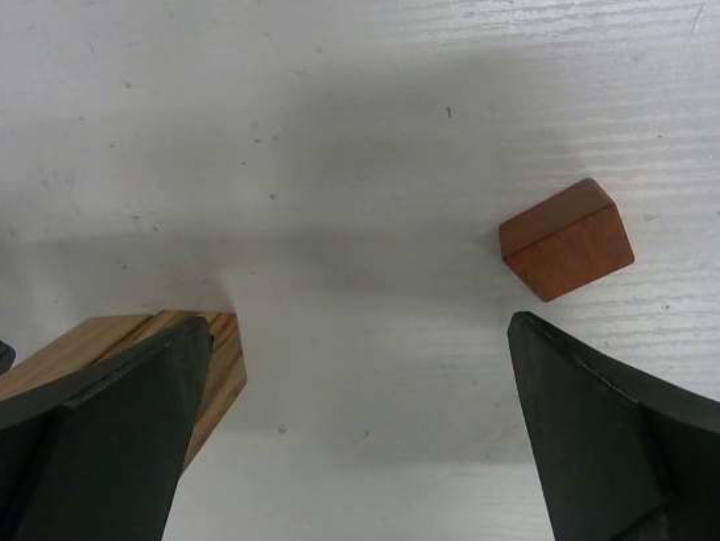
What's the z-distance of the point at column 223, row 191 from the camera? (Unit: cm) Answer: 16.8 cm
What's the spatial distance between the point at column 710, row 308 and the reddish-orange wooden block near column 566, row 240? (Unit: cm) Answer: 5.9 cm
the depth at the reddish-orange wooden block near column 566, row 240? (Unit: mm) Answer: 128 mm
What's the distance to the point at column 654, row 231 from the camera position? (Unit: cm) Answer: 14.4 cm
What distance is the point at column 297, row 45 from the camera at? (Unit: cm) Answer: 14.6 cm
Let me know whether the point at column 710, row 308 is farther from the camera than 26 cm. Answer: No
